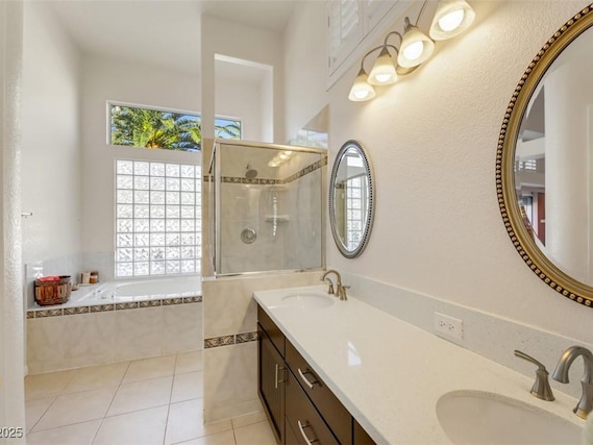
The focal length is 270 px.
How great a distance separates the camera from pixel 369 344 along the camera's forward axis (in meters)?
1.06

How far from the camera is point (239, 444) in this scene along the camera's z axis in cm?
165

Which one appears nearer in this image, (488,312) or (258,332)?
(488,312)

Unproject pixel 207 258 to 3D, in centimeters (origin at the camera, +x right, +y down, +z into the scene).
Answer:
(-77, 32, 233)

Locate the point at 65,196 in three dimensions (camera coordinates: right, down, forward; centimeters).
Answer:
(-270, -30, 315)

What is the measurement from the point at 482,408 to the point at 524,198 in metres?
0.63

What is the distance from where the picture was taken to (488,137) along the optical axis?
3.12 feet

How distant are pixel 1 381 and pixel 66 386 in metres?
2.12

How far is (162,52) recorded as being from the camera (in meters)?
3.53

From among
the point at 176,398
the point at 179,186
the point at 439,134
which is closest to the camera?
the point at 439,134

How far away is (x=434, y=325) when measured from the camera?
3.76 feet

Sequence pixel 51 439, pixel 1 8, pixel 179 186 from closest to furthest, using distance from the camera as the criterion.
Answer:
1. pixel 1 8
2. pixel 51 439
3. pixel 179 186

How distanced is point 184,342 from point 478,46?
3.25 metres

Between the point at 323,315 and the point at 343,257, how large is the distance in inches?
22.5

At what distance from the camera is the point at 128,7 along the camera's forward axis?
2.77m

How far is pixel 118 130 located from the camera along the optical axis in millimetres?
3804

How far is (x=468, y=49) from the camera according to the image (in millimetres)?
1014

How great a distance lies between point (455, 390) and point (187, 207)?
13.3ft

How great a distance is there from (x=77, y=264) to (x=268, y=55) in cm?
346

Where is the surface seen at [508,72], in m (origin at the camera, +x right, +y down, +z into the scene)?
(0.70, -0.50, 0.89)

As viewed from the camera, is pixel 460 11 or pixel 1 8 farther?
pixel 460 11

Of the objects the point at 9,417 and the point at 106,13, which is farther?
the point at 106,13

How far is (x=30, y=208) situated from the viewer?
252 cm
